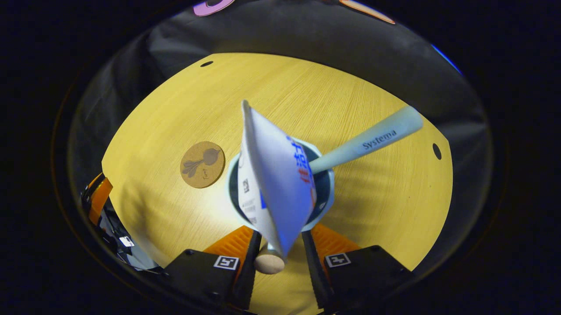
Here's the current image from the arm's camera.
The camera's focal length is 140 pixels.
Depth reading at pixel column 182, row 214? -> Approx. 6.4 inches
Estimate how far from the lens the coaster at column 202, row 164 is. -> Approx. 7.8 inches
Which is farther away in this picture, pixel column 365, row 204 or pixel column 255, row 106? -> Pixel column 255, row 106
